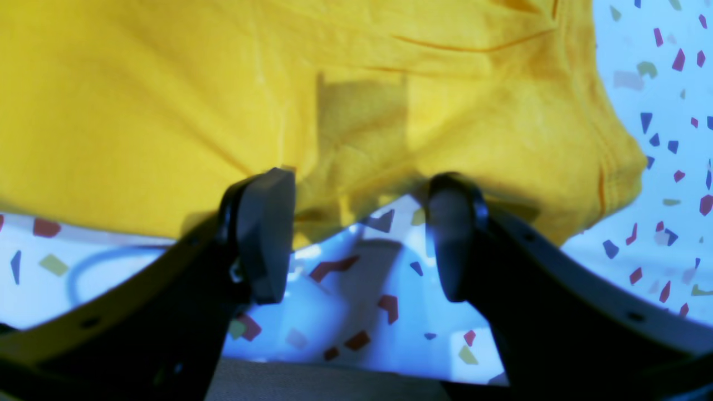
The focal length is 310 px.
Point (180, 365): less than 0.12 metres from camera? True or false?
true

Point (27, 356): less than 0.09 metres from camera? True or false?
true

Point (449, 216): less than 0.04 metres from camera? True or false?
false

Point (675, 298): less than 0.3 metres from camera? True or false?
true

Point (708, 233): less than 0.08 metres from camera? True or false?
false

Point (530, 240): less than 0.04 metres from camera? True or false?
false

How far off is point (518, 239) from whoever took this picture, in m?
0.072

